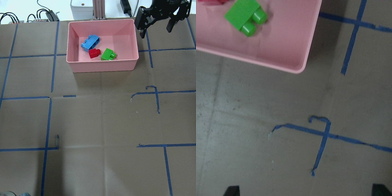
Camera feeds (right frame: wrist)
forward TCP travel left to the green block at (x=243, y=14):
10 inches
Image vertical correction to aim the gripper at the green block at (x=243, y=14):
up
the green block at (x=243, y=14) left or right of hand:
left
